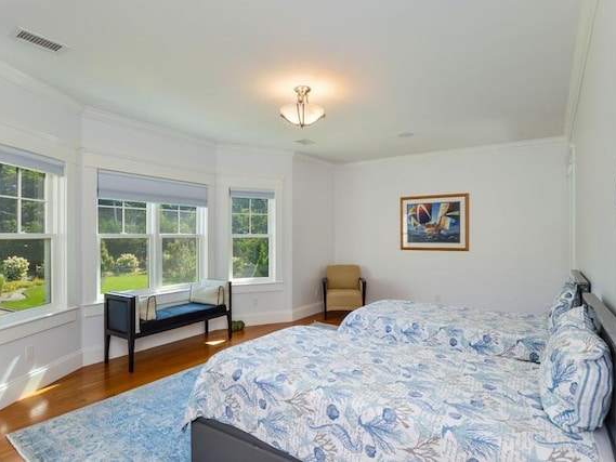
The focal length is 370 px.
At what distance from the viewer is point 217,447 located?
2.00 metres

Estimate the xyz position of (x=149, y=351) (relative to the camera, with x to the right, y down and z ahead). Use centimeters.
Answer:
(-182, 139, 431)

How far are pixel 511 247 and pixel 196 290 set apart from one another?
170 inches

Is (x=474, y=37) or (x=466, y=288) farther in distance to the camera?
(x=466, y=288)

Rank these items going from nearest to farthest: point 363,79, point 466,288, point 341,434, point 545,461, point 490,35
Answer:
point 545,461 → point 341,434 → point 490,35 → point 363,79 → point 466,288

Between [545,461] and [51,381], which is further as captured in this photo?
[51,381]

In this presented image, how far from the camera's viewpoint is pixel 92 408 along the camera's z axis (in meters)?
2.86

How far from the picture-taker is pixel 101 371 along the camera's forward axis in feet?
12.0

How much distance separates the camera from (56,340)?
137 inches

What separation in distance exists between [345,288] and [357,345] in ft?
12.2

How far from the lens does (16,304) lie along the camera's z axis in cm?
318

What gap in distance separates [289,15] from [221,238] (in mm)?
3554

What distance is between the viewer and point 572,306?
2515 millimetres

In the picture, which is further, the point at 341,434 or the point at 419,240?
the point at 419,240

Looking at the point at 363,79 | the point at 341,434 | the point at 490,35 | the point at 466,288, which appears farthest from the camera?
the point at 466,288

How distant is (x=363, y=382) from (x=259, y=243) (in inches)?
157

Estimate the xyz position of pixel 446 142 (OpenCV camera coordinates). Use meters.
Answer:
(1.91, -1.22, 5.13)

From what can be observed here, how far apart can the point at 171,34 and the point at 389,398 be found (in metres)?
2.49

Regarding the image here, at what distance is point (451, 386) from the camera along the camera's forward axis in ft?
5.85

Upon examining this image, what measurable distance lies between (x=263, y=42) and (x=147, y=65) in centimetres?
99

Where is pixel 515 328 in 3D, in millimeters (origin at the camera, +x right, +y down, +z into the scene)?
(1675, 784, 2996)

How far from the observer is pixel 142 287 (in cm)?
451

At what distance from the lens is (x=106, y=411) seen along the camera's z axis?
110 inches
